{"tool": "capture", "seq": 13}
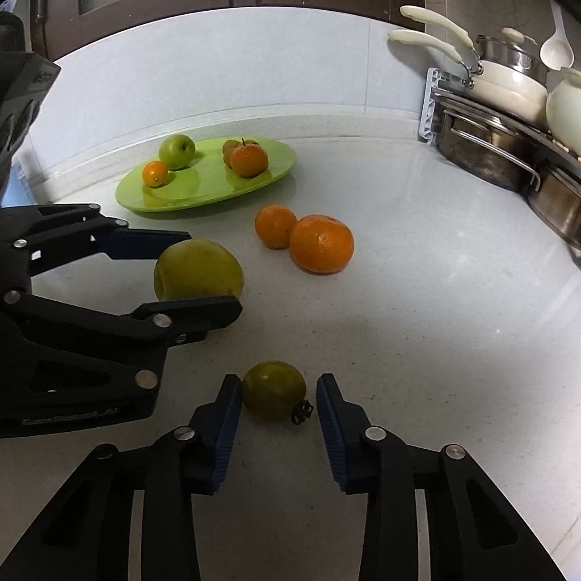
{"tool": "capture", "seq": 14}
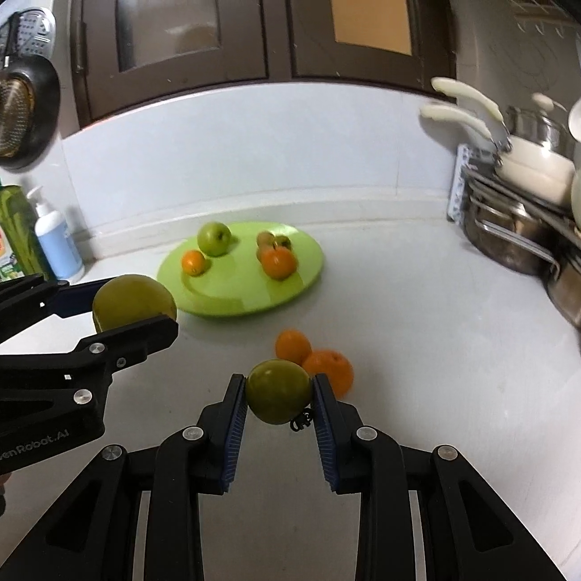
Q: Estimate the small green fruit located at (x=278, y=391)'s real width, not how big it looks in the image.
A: 2.8 cm.
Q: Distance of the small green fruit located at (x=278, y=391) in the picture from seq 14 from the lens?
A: 10.5 cm.
